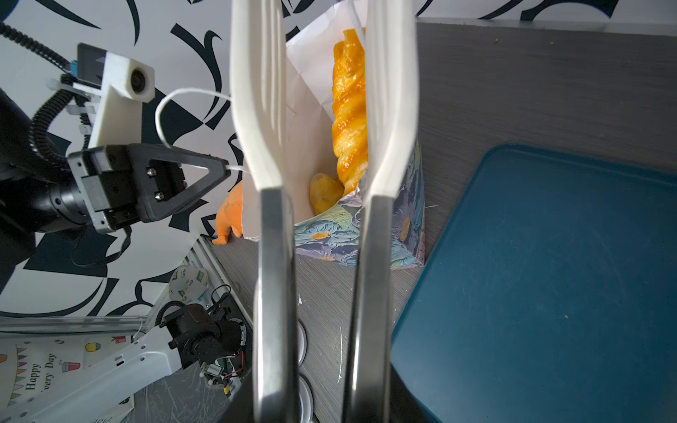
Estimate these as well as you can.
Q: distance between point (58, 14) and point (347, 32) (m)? 0.460 m.
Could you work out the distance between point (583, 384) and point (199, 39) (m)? 0.778 m.
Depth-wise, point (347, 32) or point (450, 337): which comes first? Point (347, 32).
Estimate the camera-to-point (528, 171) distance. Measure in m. 0.335 m.
